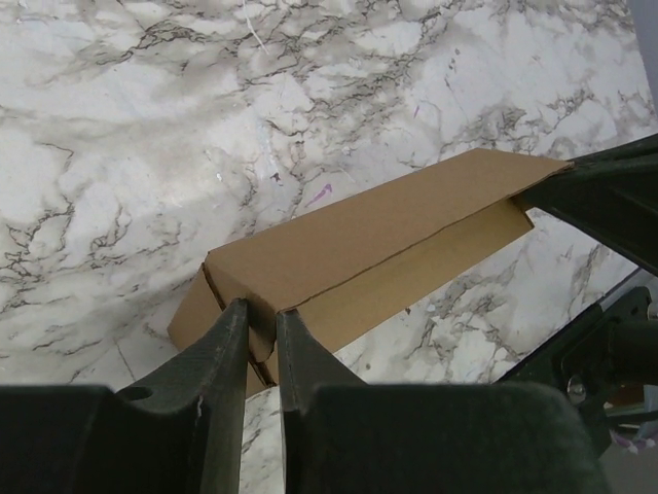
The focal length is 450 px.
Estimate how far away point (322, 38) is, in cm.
31.0
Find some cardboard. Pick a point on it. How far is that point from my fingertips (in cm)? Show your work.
Where the fingertips would meet: pixel (263, 308), depth ≈ 14.9 cm
Cardboard: pixel (352, 261), depth ≈ 15.5 cm
Forward = object depth - fingertip depth = 15.5 - 14.9 = 0.6 cm
Right of the fingertips ≈ 3.1 cm
Down from the fingertips ≈ -1.5 cm
Straight-line distance = sqrt(forward^2 + right^2 + down^2) = sqrt(0.6^2 + 3.1^2 + (-1.5)^2) = 3.5 cm
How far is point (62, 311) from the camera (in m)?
0.215
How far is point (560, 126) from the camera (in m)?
0.458
